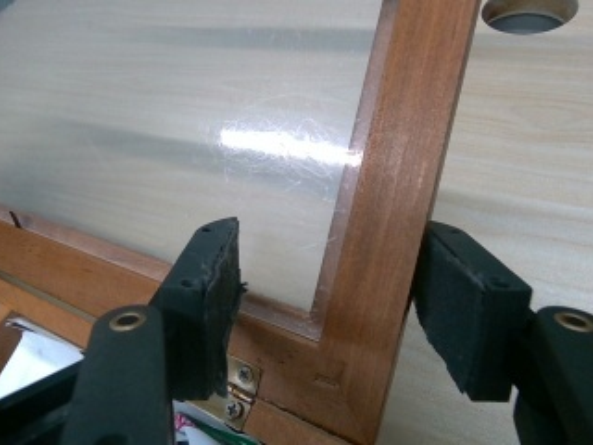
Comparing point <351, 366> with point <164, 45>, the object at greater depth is point <164, 45>.
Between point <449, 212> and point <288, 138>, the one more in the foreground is point <449, 212>.
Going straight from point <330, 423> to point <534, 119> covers 181 millimeters.
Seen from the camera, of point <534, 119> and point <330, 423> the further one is point <534, 119>.
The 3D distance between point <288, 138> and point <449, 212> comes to 97 millimeters.
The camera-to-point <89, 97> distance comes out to 304 millimeters.
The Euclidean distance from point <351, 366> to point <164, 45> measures 317 millimeters.
